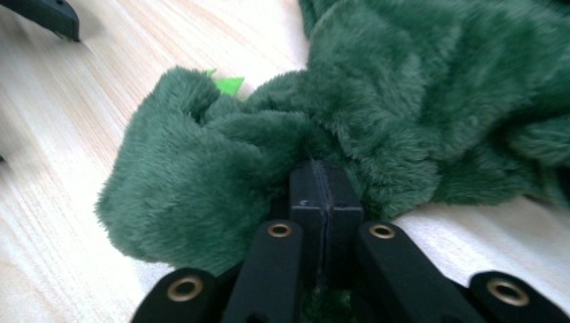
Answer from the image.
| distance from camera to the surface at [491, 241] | 0.109 m |
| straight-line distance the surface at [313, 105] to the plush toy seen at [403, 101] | 0.031 m |
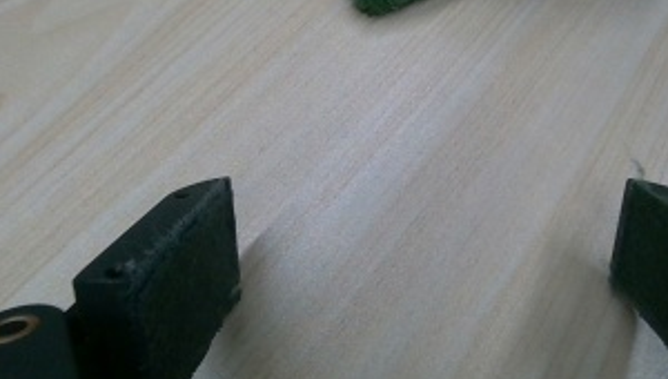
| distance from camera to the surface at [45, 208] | 0.118 m |
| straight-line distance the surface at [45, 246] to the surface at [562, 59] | 0.135 m |
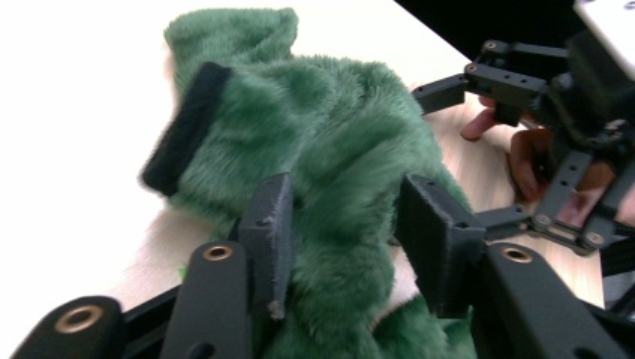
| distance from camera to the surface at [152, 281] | 0.126 m |
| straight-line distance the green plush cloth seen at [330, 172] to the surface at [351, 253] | 0.032 m |
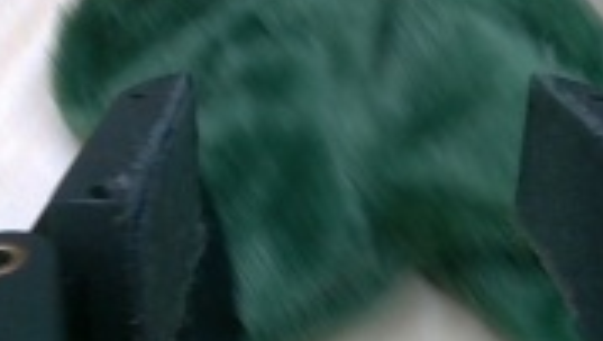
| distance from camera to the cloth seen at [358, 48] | 0.169 m |
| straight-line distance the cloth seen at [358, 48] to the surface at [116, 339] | 0.108 m |
